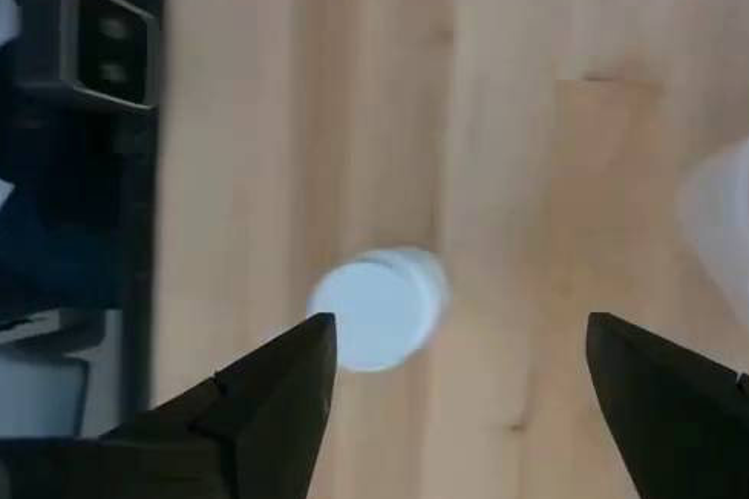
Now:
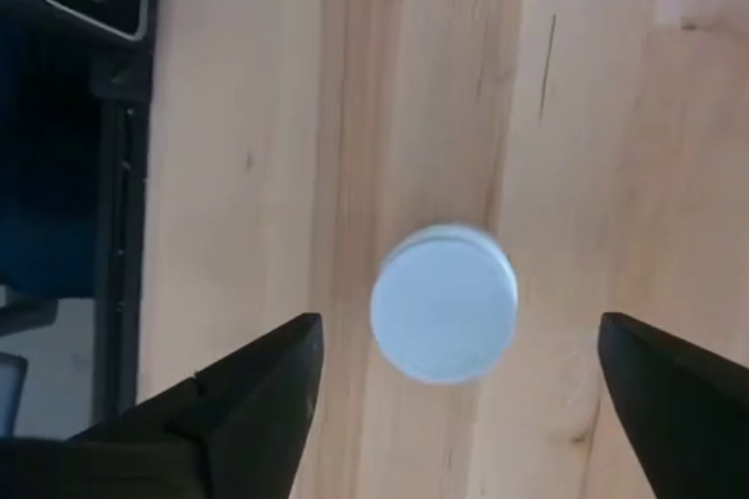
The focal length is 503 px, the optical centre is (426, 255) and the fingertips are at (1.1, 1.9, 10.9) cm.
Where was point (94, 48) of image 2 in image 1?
[116, 115]
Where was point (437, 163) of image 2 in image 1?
[389, 197]
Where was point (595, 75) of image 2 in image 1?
[515, 121]
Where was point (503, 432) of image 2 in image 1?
[452, 421]
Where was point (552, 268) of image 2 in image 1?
[487, 280]
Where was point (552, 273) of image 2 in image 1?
[487, 284]
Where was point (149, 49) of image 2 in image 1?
[157, 114]
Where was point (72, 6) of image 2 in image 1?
[94, 89]
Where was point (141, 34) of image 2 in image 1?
[152, 104]
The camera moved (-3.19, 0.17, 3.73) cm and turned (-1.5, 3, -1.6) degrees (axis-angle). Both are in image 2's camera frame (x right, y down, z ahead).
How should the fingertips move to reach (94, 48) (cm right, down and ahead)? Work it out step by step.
In image 1: (116, 115)
Lens distortion: small
With the camera's turn undone = (116, 115) rotated by (1.5, -3, 1.6) degrees = (80, 86)
Disparity in y = 86 - 48 = 38 px
Pixels from centre = 86 - 255 = -169 px
Depth = (focal length * move down - pixels from centre * move ahead) / disparity = (503 * 0.17 - (-169) * 3.73) / 38 = (85.51 - (-630.37)) / 38 = 715.88 / 38 = 18.8 cm
Right of the camera ~ -12.6 cm
Down from the camera ~ -7.9 cm
From the fingertips = (right, down, depth) - fingertips = (-12.6, -7.9, 18.8) - (1.1, 1.9, 10.9) = (-13.7, -9.8, 7.9) cm
Between the fingers? no
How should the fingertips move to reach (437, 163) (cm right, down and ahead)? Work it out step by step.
In image 1: (389, 197)
Lens distortion: small
With the camera's turn undone = (389, 197) rotated by (1.5, -3, 1.6) degrees = (364, 182)
Disparity in x = 364 - 437 = -73 px
Pixels from centre = 364 - 426 = -62 px
Depth = (focal length * move right - pixels from centre * move ahead) / disparity = (503 * (-3.19) - (-62) * 3.73) / (-73) = (-1604.57 - (-231.26)) / (-73) = -1373.31 / (-73) = 18.8 cm
Right of the camera = (x - centre x) * depth / focal length = (437 - 426) * 18.8 / 503 = 0.4 cm
Down from the camera = (y - centre y) * depth / focal length = (163 - 255) * 18.8 / 503 = -3.4 cm
From the fingertips = (right, down, depth) - fingertips = (0.4, -3.4, 18.8) - (1.1, 1.9, 10.9) = (-0.7, -5.3, 7.9) cm
Between the fingers? no
